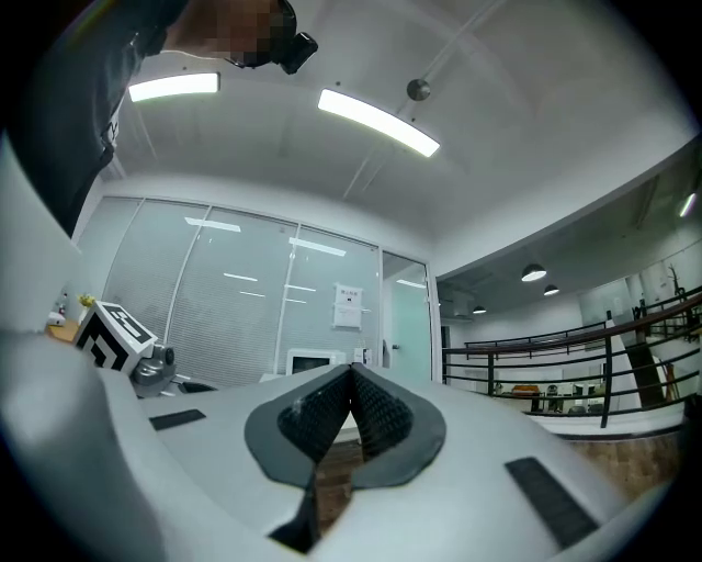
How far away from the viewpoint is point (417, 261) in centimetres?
248.0

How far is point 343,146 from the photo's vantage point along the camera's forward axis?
1.952 m

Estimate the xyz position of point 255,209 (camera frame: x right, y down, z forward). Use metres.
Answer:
(-1.123, -0.863, 1.705)

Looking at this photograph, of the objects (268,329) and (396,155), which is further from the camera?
(396,155)

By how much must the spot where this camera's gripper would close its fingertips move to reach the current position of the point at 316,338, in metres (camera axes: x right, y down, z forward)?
(-0.329, 0.501, 1.465)

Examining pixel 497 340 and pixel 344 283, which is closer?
pixel 344 283

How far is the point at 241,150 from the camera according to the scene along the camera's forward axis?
1.824 m

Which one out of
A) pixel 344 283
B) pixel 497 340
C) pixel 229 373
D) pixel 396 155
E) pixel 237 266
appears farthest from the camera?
pixel 497 340

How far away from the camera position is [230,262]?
4.754 feet

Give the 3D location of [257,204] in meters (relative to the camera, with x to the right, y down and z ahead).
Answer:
(-1.118, -0.932, 1.733)

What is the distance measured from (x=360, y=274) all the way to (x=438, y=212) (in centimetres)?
201.4

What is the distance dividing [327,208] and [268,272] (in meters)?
1.168

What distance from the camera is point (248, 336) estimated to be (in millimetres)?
1335

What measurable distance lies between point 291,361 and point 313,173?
8.032ft

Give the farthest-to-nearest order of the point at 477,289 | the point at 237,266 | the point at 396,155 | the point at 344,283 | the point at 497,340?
the point at 477,289 → the point at 497,340 → the point at 396,155 → the point at 344,283 → the point at 237,266

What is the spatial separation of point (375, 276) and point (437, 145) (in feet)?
5.190

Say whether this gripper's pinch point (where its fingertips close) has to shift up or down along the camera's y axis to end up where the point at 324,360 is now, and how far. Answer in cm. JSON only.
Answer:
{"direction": "down", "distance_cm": 51.5}

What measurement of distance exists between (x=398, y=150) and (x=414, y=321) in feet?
8.382

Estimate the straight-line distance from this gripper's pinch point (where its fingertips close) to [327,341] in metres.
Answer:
1.606

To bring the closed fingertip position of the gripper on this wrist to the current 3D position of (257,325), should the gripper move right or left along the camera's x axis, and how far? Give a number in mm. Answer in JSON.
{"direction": "left", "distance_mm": 855}

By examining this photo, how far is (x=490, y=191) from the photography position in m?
1.717

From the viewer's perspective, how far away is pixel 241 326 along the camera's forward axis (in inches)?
52.67

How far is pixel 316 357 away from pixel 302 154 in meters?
2.668

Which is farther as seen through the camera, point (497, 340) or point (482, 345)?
point (482, 345)

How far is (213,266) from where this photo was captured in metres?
1.369

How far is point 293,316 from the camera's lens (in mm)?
1549

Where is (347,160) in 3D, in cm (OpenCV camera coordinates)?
(-5.1, -180.7, 214.6)
